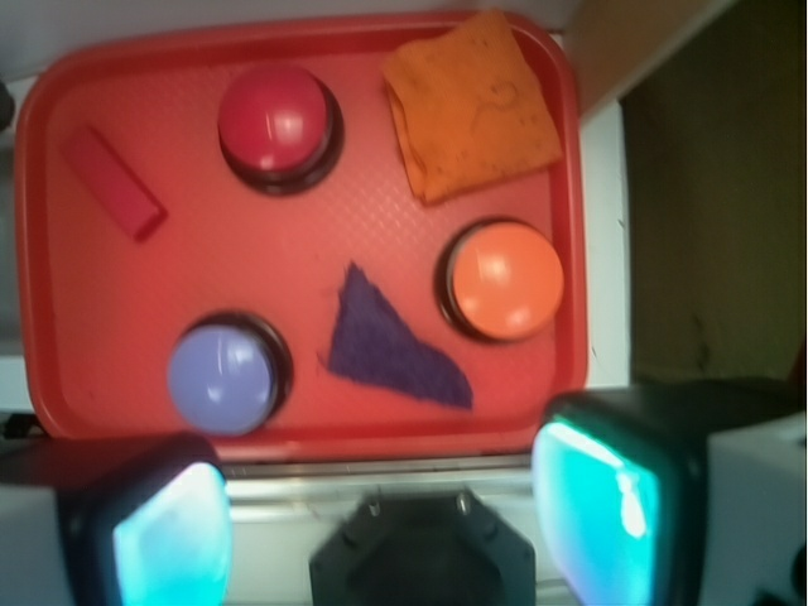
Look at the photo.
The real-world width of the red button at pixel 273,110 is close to 0.07 m.
